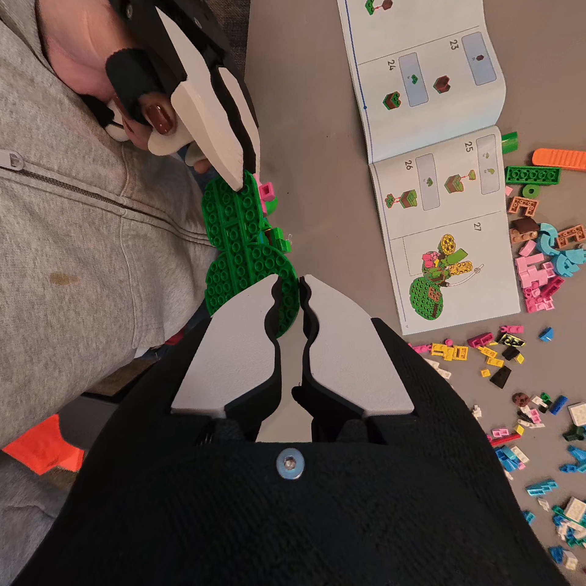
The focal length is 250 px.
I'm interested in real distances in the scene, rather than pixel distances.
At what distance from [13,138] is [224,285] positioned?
0.506 feet

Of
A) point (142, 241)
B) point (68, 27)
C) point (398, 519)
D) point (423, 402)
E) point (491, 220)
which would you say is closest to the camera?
point (398, 519)

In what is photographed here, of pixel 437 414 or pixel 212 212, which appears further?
pixel 212 212

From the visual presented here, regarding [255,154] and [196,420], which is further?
[255,154]

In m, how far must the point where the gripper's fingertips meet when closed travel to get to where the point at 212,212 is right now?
0.075

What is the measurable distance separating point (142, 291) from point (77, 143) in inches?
4.94

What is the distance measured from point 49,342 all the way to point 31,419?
6.3cm

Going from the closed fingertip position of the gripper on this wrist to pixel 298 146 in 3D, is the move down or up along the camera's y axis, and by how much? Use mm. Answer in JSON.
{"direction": "up", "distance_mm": 153}

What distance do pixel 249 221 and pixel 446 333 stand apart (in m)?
0.261

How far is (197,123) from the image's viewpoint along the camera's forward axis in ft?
0.438

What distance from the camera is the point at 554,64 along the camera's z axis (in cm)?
23.2

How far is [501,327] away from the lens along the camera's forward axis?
0.275 metres

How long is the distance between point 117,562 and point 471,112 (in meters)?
0.350

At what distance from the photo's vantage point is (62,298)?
18.4cm

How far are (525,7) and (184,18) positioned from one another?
0.309 m

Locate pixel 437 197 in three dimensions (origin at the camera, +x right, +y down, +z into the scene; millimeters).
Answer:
(152, -101, 259)

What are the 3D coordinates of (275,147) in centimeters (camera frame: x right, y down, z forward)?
(-2.0, -16.2, 27.4)

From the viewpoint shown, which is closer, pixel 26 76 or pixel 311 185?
pixel 26 76

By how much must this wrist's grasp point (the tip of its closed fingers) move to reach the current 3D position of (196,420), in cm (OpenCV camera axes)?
(-2.4, 4.0, -8.3)

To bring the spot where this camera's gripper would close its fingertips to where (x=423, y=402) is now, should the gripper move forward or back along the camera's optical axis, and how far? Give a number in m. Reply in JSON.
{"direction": "back", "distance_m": 0.079}

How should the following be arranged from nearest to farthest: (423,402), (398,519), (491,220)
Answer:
(398,519)
(423,402)
(491,220)

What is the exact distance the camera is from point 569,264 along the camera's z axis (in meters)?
0.252

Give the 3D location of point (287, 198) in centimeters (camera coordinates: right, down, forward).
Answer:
(-0.6, -10.8, 28.1)

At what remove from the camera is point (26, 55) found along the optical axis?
151mm

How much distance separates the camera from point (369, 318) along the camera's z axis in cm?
9.5

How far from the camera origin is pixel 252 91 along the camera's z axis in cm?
26.7

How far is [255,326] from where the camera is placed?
0.297ft
